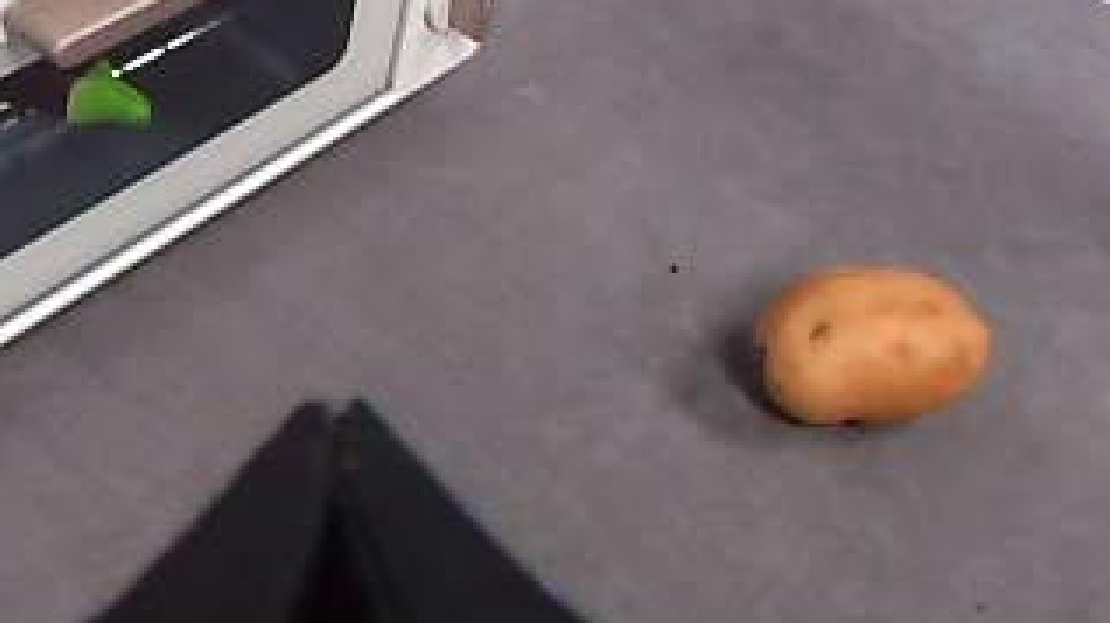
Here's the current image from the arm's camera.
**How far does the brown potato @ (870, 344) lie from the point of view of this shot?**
The depth is 24 in.

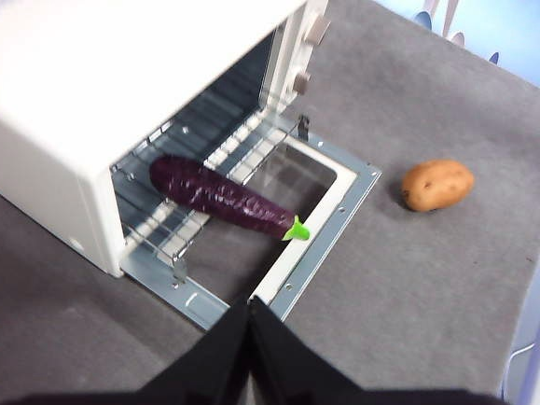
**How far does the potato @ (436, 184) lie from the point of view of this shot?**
The depth is 20 in.

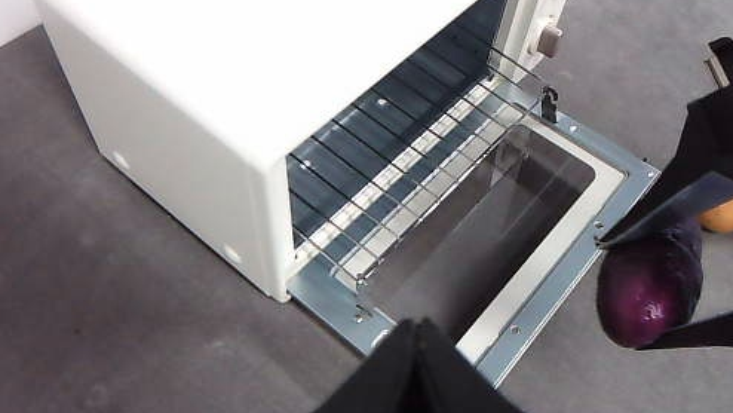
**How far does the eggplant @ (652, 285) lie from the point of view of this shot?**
The depth is 12 in.

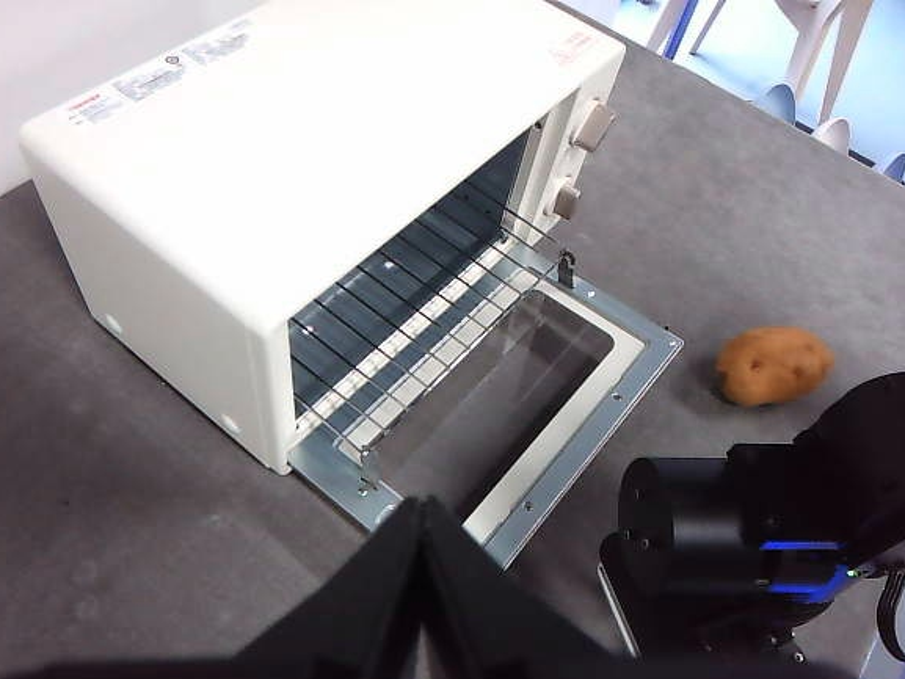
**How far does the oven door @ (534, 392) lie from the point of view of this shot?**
The depth is 23 in.

